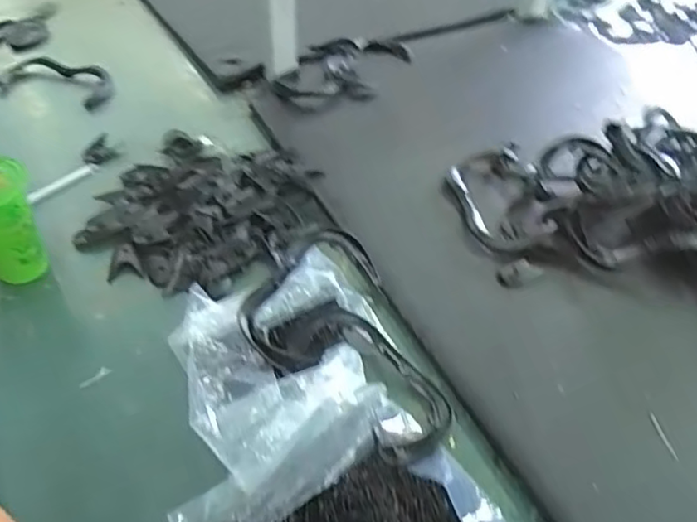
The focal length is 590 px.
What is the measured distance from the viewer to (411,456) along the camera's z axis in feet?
1.779

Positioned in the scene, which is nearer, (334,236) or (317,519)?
(317,519)

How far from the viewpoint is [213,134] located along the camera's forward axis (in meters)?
0.875

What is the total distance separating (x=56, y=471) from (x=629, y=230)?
0.686 metres

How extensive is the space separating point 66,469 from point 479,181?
58.7 cm

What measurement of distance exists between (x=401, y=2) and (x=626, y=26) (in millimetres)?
519

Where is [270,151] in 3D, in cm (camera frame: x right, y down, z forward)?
(-10.8, -15.4, 82.9)

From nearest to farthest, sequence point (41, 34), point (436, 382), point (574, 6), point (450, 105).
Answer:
1. point (436, 382)
2. point (450, 105)
3. point (41, 34)
4. point (574, 6)

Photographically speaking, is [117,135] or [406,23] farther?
[406,23]

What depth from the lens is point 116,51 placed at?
106.7 cm

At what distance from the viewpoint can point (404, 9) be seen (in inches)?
41.23

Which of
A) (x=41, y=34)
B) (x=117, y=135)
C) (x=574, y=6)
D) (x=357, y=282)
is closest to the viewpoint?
(x=357, y=282)

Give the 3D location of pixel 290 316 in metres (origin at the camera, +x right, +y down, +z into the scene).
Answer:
(-0.062, 0.060, 0.635)

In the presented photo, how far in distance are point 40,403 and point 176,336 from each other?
14.1 cm

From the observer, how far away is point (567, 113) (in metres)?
1.036

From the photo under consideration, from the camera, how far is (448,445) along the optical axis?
0.556 m

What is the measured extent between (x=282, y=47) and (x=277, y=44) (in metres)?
0.011

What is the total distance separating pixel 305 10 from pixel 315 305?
0.541 m

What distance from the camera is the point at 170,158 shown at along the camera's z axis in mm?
833

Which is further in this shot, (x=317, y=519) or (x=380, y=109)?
(x=380, y=109)

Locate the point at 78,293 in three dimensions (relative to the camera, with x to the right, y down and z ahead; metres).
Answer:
(-0.306, 0.037, 0.672)

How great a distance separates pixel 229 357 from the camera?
0.600m

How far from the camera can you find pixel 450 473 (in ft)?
1.733
